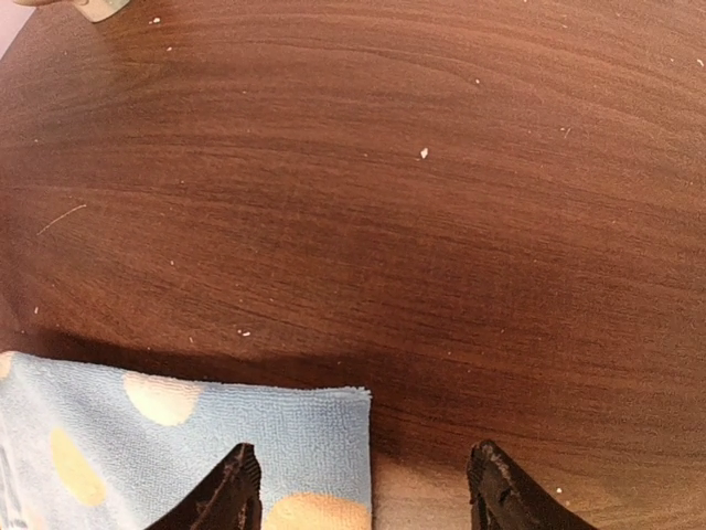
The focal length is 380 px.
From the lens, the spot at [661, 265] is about 136 millimetres away.
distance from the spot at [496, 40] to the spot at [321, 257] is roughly 157 millimetres
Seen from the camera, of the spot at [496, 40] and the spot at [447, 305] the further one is the spot at [496, 40].
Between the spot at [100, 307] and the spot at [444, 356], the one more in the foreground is the spot at [444, 356].
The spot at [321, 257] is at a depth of 159 millimetres.
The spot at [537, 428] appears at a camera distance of 129 millimetres.
